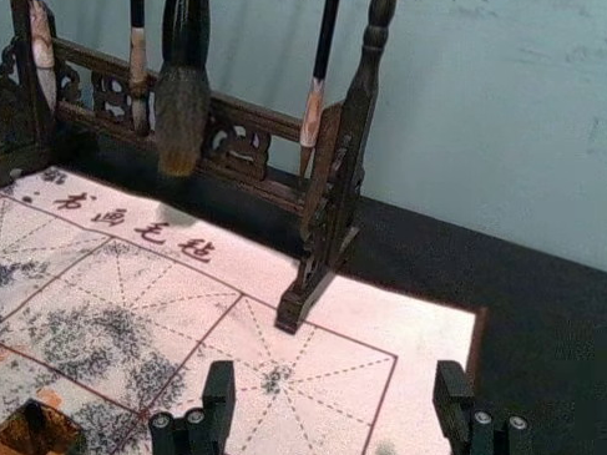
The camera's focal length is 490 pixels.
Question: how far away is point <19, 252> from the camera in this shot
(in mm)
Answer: approx. 313 mm

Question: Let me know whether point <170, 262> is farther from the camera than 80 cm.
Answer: no

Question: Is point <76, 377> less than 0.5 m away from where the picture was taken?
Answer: yes

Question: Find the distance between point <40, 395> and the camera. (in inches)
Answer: approx. 9.2 in

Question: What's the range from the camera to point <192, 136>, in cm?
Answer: approx. 29.0 cm

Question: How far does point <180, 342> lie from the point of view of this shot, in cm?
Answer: approx. 26.9 cm

